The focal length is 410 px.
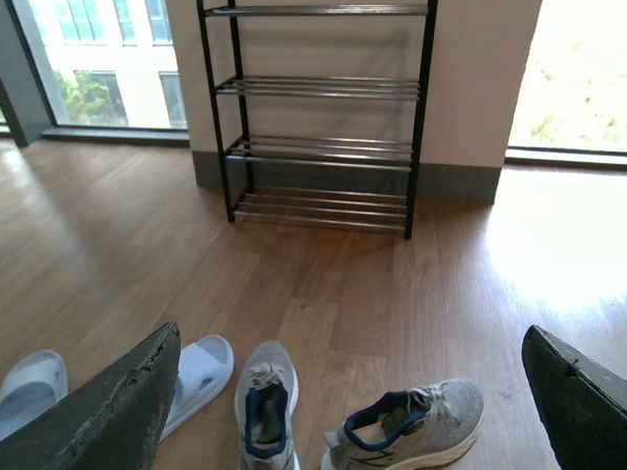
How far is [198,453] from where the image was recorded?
605mm

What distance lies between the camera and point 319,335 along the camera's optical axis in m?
0.806

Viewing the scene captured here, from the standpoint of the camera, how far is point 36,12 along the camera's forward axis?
175.9cm

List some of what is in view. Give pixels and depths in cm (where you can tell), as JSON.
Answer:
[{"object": "sneakers", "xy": [267, 410], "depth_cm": 55.1}, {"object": "rack", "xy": [323, 114]}]

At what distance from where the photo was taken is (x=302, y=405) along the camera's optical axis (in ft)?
2.220

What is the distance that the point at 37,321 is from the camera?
0.850 metres

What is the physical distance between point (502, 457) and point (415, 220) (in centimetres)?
71.3

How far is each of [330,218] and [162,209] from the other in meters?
0.521

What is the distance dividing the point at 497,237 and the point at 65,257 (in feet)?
3.713

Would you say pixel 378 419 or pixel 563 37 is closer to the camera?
pixel 378 419

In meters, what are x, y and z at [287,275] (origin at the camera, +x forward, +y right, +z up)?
(0.972, -0.062, -0.096)

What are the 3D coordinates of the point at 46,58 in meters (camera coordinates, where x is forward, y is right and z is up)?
(1.827, -1.173, 0.774)

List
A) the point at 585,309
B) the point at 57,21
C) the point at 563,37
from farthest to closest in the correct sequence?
the point at 57,21 > the point at 563,37 > the point at 585,309

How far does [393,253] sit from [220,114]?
2.214ft

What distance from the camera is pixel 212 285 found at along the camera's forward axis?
0.939 metres

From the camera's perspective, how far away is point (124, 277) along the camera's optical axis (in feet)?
3.186

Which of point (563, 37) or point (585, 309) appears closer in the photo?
point (585, 309)

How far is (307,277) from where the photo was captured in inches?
37.91
